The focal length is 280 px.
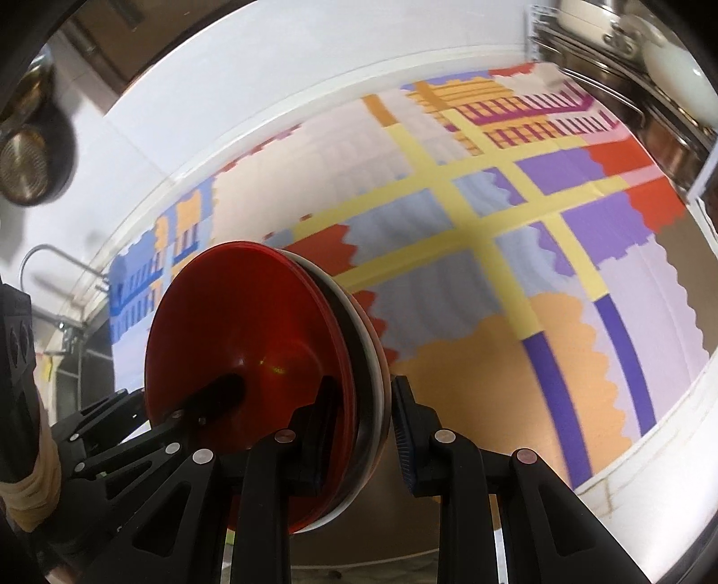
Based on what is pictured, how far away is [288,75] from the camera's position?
28.7 cm

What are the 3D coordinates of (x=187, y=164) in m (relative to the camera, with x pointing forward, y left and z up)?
(0.349, 0.295, 0.243)

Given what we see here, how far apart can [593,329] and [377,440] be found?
20.7 centimetres

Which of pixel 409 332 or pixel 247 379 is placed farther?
pixel 409 332

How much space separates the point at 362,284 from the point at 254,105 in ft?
1.111

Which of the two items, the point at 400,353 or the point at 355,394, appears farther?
the point at 400,353

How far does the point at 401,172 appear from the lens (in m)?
0.276

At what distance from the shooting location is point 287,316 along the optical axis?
5.35 inches

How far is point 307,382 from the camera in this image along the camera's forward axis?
0.462ft

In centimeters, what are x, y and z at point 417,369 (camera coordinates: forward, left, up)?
(20.5, -4.1, -4.6)

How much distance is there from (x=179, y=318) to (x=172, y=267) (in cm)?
29.3

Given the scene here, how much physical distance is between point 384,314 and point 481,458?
0.169 metres

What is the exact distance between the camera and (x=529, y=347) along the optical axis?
0.607 ft

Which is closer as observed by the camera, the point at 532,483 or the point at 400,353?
the point at 532,483

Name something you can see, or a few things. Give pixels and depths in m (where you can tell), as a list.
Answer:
- strainer [27, 166]
- white plate [376, 389]: 0.090 m
- tap [69, 260]

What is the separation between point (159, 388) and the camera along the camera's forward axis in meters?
0.117

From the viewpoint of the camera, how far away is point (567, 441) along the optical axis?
5.93 inches

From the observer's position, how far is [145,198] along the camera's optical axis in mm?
359
